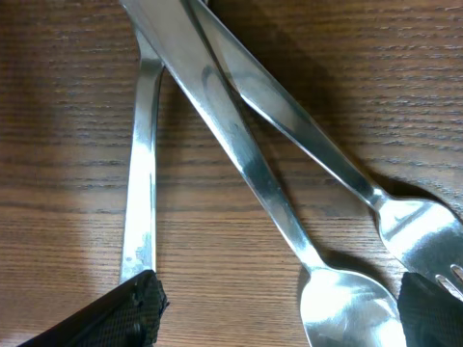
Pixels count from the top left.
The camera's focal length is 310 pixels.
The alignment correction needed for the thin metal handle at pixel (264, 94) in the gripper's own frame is 0.4 cm left and 5.2 cm up.
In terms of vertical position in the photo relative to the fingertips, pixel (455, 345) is further down.
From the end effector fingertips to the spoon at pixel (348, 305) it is 4.7 cm.
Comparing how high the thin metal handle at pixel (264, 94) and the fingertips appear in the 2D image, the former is higher.
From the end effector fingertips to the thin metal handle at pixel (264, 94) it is 6.1 cm.
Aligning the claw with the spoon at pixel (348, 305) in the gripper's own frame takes 2.9 cm right and 3.0 cm down.
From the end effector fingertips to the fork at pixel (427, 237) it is 6.0 cm.
